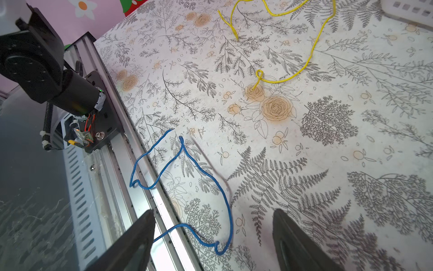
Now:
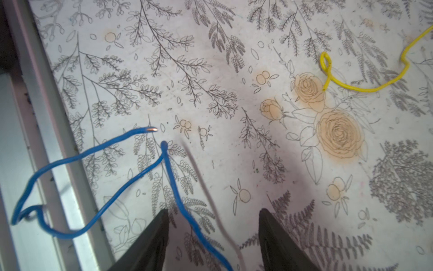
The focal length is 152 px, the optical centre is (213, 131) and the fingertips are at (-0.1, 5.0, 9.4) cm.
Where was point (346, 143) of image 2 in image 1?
[281, 112]
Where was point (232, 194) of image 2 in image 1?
[219, 155]
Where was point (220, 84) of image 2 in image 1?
[206, 106]
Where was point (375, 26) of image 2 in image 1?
[291, 42]
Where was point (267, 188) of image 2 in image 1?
[237, 147]
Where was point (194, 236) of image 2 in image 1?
[203, 179]
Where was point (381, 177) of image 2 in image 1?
[308, 123]
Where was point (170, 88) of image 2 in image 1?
[182, 116]
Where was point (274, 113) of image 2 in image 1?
[236, 110]
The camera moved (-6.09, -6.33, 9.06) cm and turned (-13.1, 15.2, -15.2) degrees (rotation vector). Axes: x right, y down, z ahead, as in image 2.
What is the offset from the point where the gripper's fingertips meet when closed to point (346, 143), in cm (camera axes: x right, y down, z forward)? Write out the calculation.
Match in image 1: (281, 112)
Lens distortion: small
Corrected for the turn = (281, 112) rotated by (13.1, -15.2, 15.2) degrees = (246, 91)
Shift in x = 246 − 346 = -100 px
Pixels from centre = 246 − 213 = 33 px
Depth = (focal length × move right − pixels from centre × move ahead) ÷ shift = (152 × (-6.09) − 33 × 9.06) ÷ (-100) = (-925.68 − 298.98) ÷ (-100) = -1224.66 ÷ (-100) = 12.2 cm
Right of the camera = (x − centre x) × depth ÷ focal length = (346 − 213) × 12.2 ÷ 152 = 10.7 cm
Down from the camera = (y − centre y) × depth ÷ focal length = (143 − 131) × 12.2 ÷ 152 = 1.0 cm
From the fingertips = (right, down, depth) − fingertips = (10.7, 1.0, 12.2) − (-0.1, 5.0, 9.4) = (10.8, -4.0, 2.8) cm
Is that point where the fingertips would close? no
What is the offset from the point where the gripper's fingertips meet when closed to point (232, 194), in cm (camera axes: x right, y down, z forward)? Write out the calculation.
Match in image 1: (219, 155)
Lens distortion: small
Corrected for the turn = (219, 155) rotated by (13.1, -15.2, 15.2) degrees = (176, 116)
Shift in y = 116 − 194 = -78 px
Pixels from centre = 116 − 131 = -15 px
Depth = (focal length × move down − pixels from centre × move ahead) ÷ shift = (152 × (-6.33) − (-15) × 9.06) ÷ (-78) = (-962.16 − (-135.9)) ÷ (-78) = -826.26 ÷ (-78) = 10.6 cm
Right of the camera ≈ 1.3 cm
Down from the camera ≈ 4.1 cm
From the fingertips = (right, down, depth) − fingertips = (1.3, 4.1, 10.6) − (-0.1, 5.0, 9.4) = (1.4, -0.9, 1.2) cm
Is that point where the fingertips would close? maybe
